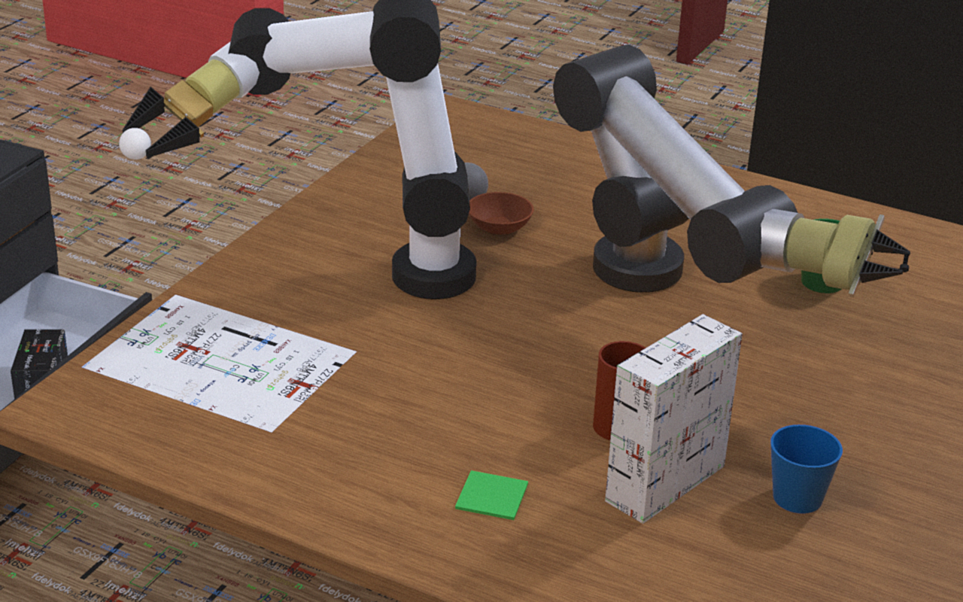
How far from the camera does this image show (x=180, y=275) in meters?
3.557

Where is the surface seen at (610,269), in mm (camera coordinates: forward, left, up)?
(2375, -186, 45)

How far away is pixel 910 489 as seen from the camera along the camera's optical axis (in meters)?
2.005

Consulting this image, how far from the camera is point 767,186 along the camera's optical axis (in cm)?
215.0

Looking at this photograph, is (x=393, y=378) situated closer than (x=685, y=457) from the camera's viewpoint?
No

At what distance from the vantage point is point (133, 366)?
7.144ft

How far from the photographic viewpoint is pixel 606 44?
4.717m

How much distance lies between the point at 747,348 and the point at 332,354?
22.36 inches

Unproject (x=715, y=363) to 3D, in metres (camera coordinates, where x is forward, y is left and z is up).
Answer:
(1.907, -0.271, -0.072)

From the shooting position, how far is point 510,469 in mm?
2014

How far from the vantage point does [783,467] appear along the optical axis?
192.6 cm

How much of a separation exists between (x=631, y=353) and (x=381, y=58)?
19.93 inches

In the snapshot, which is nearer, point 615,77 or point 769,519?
point 769,519

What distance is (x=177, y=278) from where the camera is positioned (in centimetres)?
354.8

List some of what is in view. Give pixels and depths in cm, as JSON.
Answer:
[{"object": "ball", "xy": [135, 143], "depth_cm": 223.5}, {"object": "tile", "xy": [492, 495], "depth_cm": 196.2}]

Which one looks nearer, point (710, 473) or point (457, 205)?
point (710, 473)

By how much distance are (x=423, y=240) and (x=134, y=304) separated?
0.747 metres

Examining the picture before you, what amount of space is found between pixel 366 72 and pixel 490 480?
2.670 m
